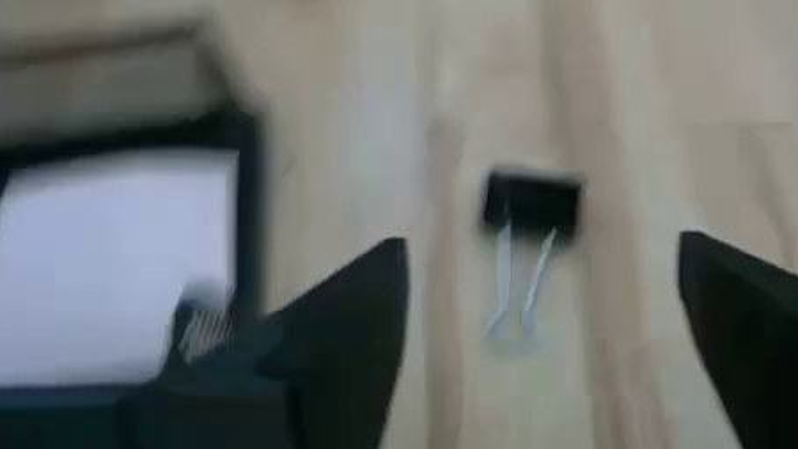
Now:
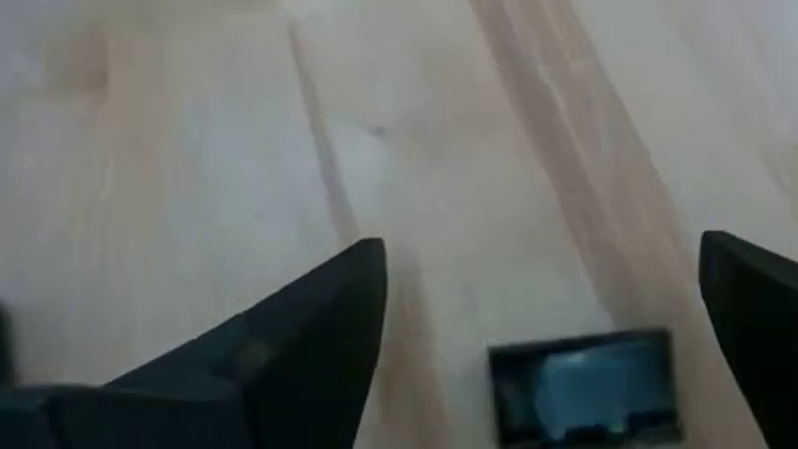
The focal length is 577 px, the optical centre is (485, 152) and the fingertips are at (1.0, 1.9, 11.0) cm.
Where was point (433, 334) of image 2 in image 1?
[463, 165]
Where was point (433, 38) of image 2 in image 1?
[508, 20]
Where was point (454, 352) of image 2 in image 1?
[471, 174]
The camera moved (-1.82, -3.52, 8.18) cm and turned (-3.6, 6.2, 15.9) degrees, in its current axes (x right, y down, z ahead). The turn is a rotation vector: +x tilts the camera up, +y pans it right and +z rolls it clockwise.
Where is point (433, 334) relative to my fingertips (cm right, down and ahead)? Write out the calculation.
Same point in image 1: (463, 165)
Lens distortion: small
Corrected for the turn = (463, 165) rotated by (3.6, -6.2, -15.9) degrees = (400, 143)
Disparity in y = 143 - 334 = -191 px
Pixels from centre = 143 - 152 = -9 px
Depth = (focal length × move down - pixels from centre × move ahead) / disparity = (577 × (-3.52) - (-9) × 8.18) / (-191) = (-2031.04 - (-73.62)) / (-191) = -1957.42 / (-191) = 10.2 cm
Right of the camera = (x - centre x) × depth / focal length = (433 - 485) × 10.2 / 577 = -0.9 cm
Down from the camera = (y - centre y) × depth / focal length = (334 - 152) × 10.2 / 577 = 3.2 cm
From the fingertips = (right, down, depth) - fingertips = (-0.9, 3.2, 10.2) - (1.0, 1.9, 11.0) = (-1.9, 1.3, -0.8) cm
Between the fingers? maybe
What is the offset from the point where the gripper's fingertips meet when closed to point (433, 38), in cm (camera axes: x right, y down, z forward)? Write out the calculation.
Same point in image 1: (508, 20)
Lens distortion: small
Corrected for the turn = (508, 20) rotated by (3.6, -6.2, -15.9) degrees = (403, -12)
Disparity in y = -12 - 38 = -50 px
Pixels from centre = -12 - 152 = -164 px
Depth = (focal length × move down - pixels from centre × move ahead) / disparity = (577 × (-3.52) - (-164) × 8.18) / (-50) = (-2031.04 - (-1341.52)) / (-50) = -689.52 / (-50) = 13.8 cm
Right of the camera = (x - centre x) × depth / focal length = (433 - 485) × 13.8 / 577 = -1.2 cm
Down from the camera = (y - centre y) × depth / focal length = (38 - 152) × 13.8 / 577 = -2.7 cm
From the fingertips = (right, down, depth) - fingertips = (-1.2, -2.7, 13.8) - (1.0, 1.9, 11.0) = (-2.2, -4.6, 2.8) cm
Between the fingers? no
